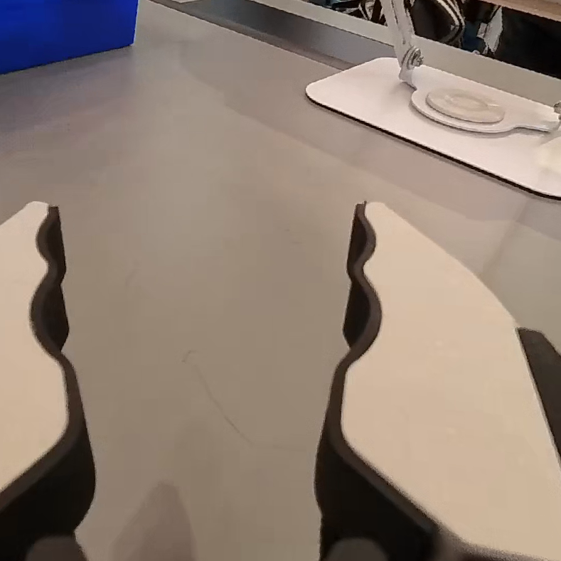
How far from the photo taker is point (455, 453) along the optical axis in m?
0.075

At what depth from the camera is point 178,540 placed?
181 millimetres

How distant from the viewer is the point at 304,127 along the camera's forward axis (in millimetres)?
432

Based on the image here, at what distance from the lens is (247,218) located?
0.325 metres

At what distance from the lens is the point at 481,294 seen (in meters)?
0.102

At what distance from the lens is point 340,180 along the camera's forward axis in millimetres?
375

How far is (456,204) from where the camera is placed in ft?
1.227

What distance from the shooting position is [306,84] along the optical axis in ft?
1.651

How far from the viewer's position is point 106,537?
0.177 m
